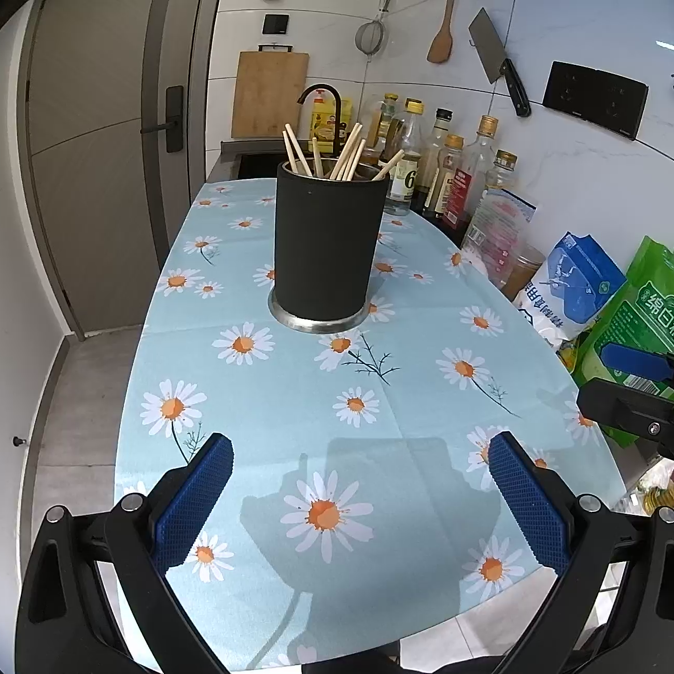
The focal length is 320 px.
To pick up the matte-black cylindrical holder, how wide is it across, in cm? Digits only.
9.9
Which is farther out, the matte-black cylindrical holder or the wooden cutting board?
wooden cutting board
How far from the wooden cutting board located at (x=270, y=80) is the matte-black cylindrical holder located at (x=328, y=223), in cm? Digits only.
107.2
